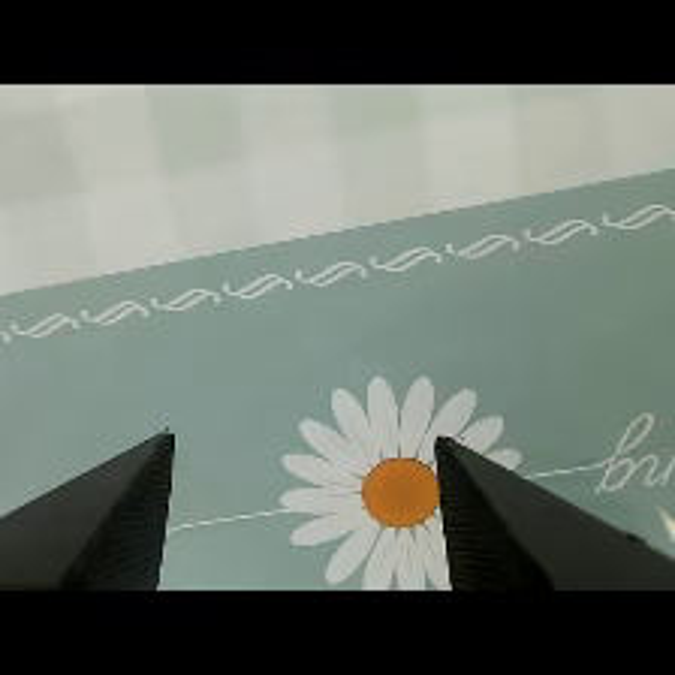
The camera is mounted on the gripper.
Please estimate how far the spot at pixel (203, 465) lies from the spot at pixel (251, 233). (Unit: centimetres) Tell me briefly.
~11.7 centimeters
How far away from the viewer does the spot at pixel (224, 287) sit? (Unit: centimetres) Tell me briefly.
Depth: 33.7 centimeters.
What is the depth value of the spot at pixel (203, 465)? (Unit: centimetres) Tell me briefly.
Roughly 35.7 centimeters from the viewpoint.
